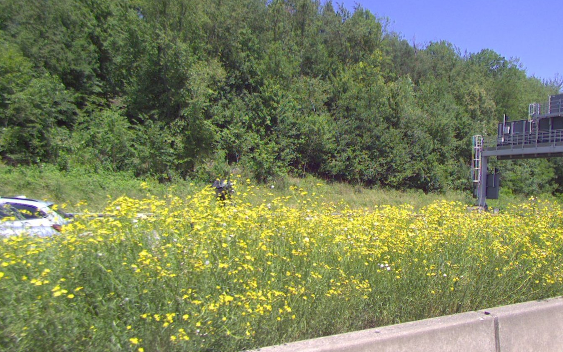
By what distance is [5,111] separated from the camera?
1036 inches

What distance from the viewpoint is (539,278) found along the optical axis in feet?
9.86

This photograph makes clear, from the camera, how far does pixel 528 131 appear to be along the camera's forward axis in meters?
36.2

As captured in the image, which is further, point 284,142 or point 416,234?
point 284,142

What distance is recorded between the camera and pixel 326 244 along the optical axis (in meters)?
2.43

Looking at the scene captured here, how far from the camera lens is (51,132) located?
27.6 meters

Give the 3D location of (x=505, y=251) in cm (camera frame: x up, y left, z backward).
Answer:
(-55, -173, -307)

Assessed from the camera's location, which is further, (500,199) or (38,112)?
(500,199)

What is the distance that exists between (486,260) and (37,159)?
2760cm

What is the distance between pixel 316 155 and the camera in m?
39.6

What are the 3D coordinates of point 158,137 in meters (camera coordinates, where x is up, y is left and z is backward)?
(2.60, 8.66, -29.75)

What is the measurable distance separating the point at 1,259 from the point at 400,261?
7.57 metres

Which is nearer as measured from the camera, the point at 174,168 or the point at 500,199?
the point at 174,168

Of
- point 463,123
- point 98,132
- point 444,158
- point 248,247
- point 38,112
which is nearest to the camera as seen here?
point 248,247

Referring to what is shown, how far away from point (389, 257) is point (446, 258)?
390mm

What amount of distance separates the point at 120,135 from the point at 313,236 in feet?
98.4

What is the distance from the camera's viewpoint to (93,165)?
27997mm

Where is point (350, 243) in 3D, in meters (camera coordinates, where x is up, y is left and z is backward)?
(-0.39, -0.42, -2.44)

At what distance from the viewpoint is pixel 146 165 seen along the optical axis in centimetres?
3167

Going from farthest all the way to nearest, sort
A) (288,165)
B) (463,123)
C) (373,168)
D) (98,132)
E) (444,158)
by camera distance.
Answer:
(463,123), (444,158), (373,168), (288,165), (98,132)

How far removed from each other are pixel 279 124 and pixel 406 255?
33.3 meters

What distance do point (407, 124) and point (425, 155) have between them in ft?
11.9

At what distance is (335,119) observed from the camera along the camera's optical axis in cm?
3971
